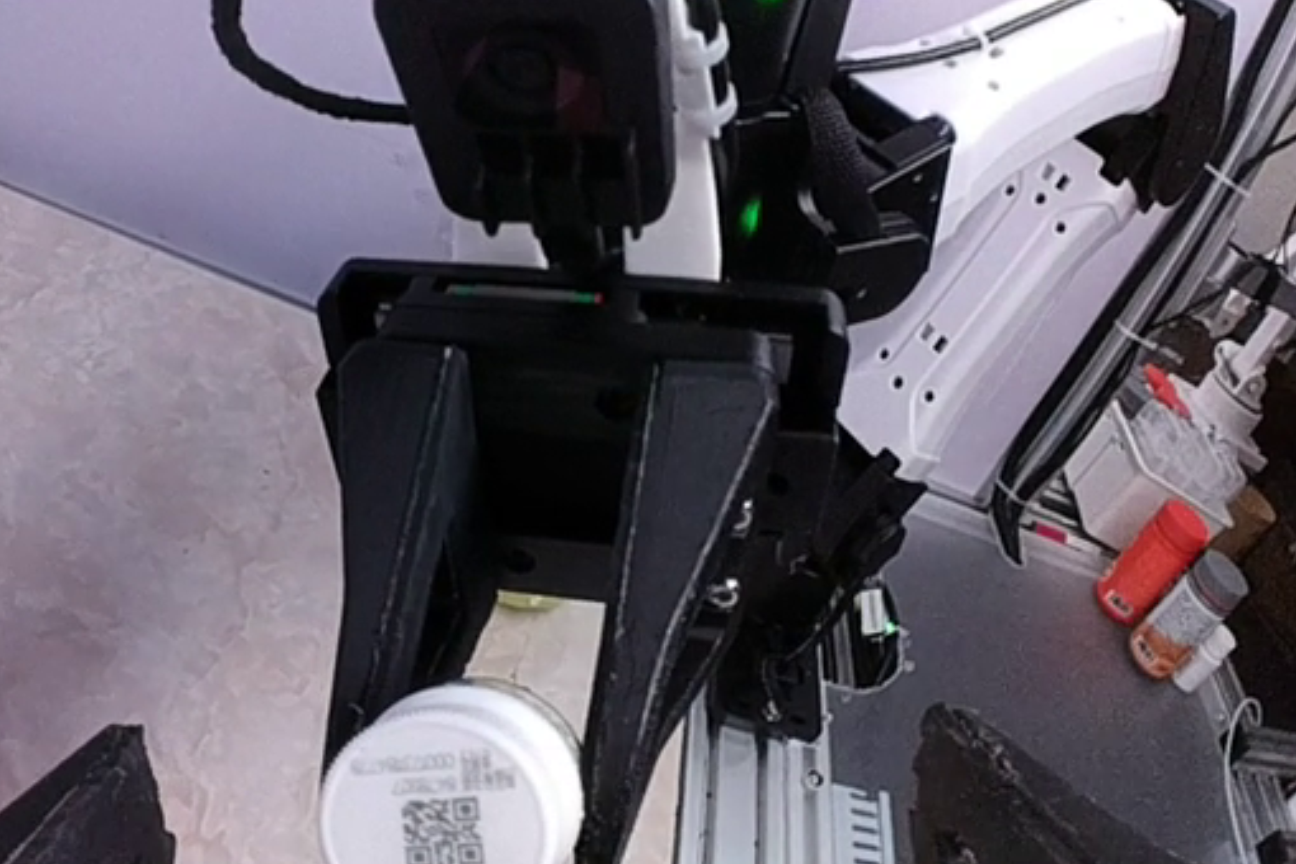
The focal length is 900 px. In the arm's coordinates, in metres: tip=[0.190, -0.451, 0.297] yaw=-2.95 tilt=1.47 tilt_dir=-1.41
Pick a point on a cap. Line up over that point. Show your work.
Cap: at (453, 804)
Spot straight below the gripper: (537, 778)
Error right in the picture ≈ -0.011 m
Error up in the picture ≈ -0.008 m
Picture right, in the arm's axes = (cos(yaw), sin(yaw)) = (cos(-2.95), sin(-2.95)) = (-0.982, -0.190)
Picture up, in the arm's axes = (-sin(yaw), cos(yaw)) = (0.190, -0.982)
Move = error right · picture right + error up · picture up = -0.011 · (-0.982, -0.190) + (-0.008) · (0.190, -0.982) = (0.009, 0.010) m
New position = tip + move = (0.190, -0.451) + (0.009, 0.010) = (0.199, -0.441) m
Length of the move = √(0.009² + 0.010²) = 0.013 m
Lined up before the move (within 0.02 m)? 0.013 < 0.02, so yes
